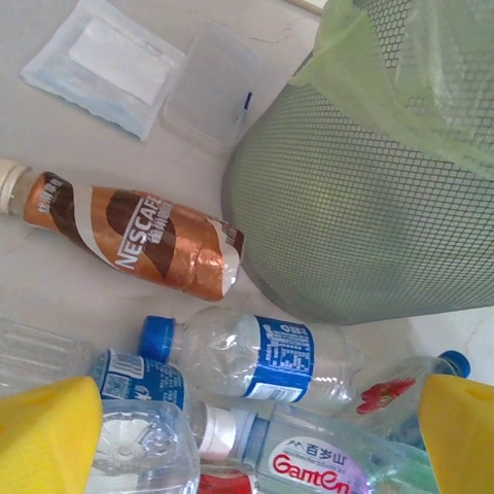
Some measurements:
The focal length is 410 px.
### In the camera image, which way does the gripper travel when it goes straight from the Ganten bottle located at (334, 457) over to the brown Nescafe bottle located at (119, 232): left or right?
Left.

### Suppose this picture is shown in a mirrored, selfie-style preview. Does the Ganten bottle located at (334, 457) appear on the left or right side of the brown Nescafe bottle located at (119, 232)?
Left.

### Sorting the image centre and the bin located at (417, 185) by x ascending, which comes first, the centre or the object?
The centre.

